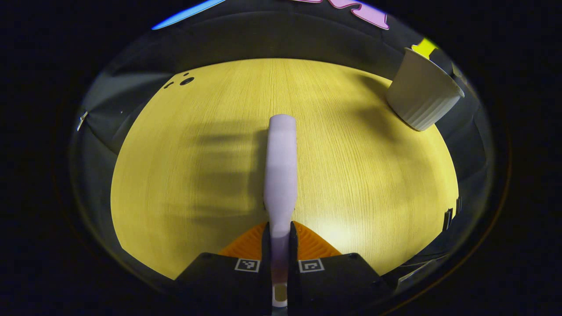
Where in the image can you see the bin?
[422, 92]

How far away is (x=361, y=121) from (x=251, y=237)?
12.25 inches

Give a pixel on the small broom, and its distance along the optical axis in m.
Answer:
[281,171], 0.137 m

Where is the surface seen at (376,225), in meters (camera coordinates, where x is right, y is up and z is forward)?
(0.160, -0.124, 0.169)

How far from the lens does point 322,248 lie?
0.08 meters

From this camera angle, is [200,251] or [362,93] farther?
[362,93]

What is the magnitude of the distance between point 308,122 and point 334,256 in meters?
0.24

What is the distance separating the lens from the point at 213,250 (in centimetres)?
15.1

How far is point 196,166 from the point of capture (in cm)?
21.0

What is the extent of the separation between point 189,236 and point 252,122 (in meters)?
0.26

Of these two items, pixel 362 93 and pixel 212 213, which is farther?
pixel 362 93

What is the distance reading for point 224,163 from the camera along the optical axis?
21.4 centimetres

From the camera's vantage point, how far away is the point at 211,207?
0.18 meters

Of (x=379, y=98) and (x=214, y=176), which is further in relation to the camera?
(x=379, y=98)

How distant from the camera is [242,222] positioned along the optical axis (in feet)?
0.57

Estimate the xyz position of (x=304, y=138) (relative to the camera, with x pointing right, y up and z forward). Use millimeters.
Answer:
(41, 44, 239)

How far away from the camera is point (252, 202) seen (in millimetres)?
189

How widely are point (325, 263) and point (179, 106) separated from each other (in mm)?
440

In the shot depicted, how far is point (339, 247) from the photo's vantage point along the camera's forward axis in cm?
15.7
